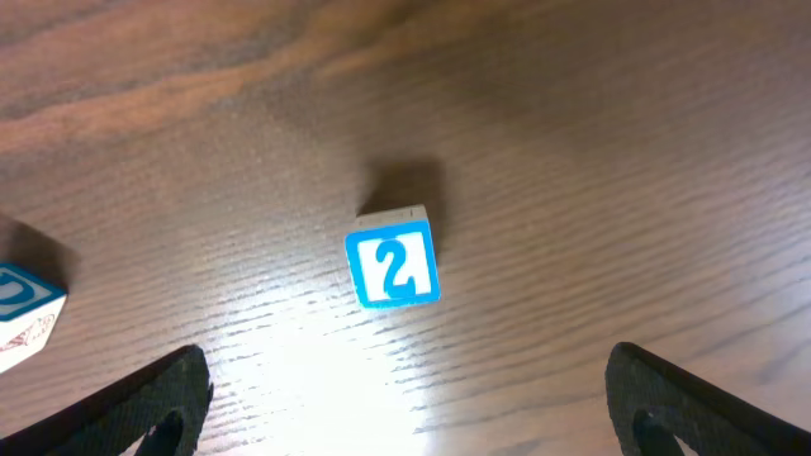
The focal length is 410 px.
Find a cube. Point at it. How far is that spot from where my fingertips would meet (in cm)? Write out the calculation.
Where the fingertips would meet: at (400, 377), depth ≈ 9.5 cm
Cube: at (389, 242), depth ≈ 14.1 cm
Ahead = object depth - fingertip depth = 14.1 - 9.5 = 4.6 cm
Right of the fingertips ≈ -0.4 cm
Down from the fingertips ≈ -2.9 cm
Distance = sqrt(ahead^2 + right^2 + down^2) = sqrt(4.6^2 + (-0.4)^2 + (-2.9)^2) = 5.5 cm
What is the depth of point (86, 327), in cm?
18.1
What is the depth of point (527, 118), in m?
0.160
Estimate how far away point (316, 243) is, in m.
0.172
